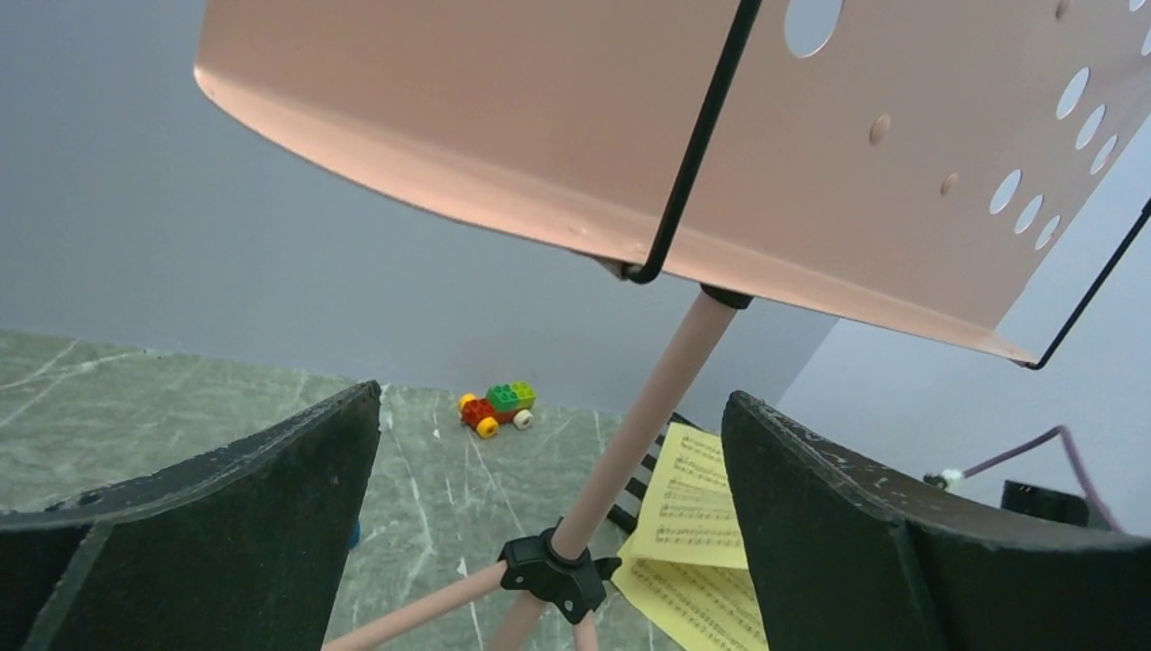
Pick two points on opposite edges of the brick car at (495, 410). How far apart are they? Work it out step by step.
True size ~ 10.3 cm
Opposite edges: (462, 420), (534, 400)
Apparent size = sqrt((534 - 462)**2 + (420 - 400)**2) = 75 px
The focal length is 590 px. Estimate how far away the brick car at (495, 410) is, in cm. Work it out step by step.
Distance from the camera = focal length * true size / apparent size = 590 * 10.3 / 75 = 81.0 cm
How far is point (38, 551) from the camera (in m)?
0.055
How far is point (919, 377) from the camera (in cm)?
86.3
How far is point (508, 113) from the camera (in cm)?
11.1
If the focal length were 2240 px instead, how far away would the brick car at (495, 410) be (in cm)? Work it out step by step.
Distance from the camera = focal length * true size / apparent size = 2240 * 10.3 / 75 = 307.6 cm
